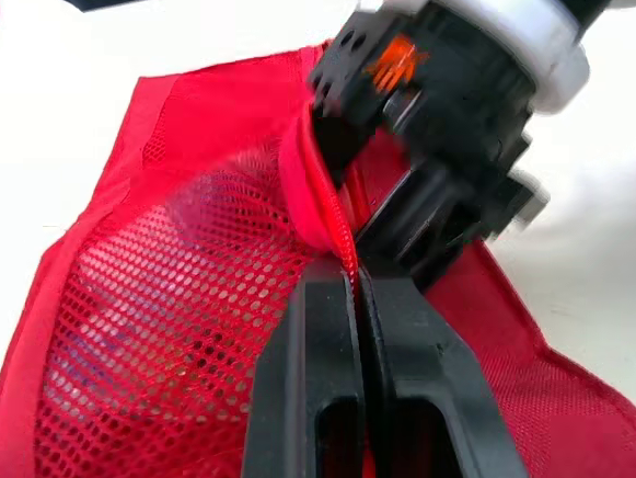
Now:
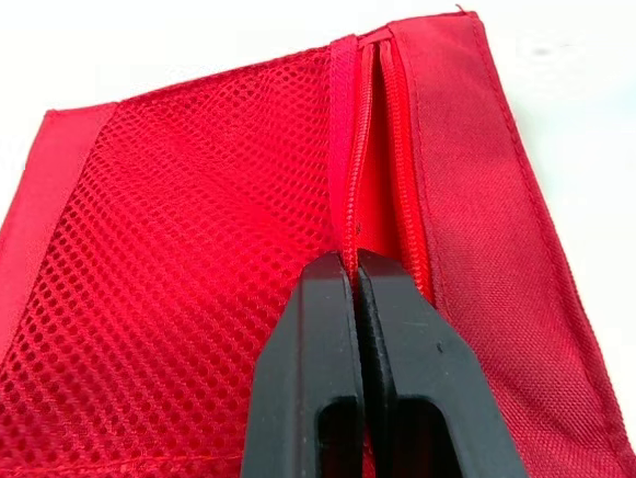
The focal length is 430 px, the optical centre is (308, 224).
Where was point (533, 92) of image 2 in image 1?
hidden
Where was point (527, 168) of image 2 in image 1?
hidden
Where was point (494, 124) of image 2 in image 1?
hidden
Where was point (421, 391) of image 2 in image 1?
on the gripper
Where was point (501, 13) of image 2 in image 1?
hidden
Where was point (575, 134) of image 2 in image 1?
hidden
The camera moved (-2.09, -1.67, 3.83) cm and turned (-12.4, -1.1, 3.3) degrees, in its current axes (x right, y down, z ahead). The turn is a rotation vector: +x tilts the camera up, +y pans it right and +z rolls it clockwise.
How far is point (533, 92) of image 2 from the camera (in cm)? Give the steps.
In image 1: hidden, so can't triangulate
Depth: about 14.6 cm
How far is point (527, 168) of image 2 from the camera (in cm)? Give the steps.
In image 1: hidden, so can't triangulate
Depth: about 11.4 cm
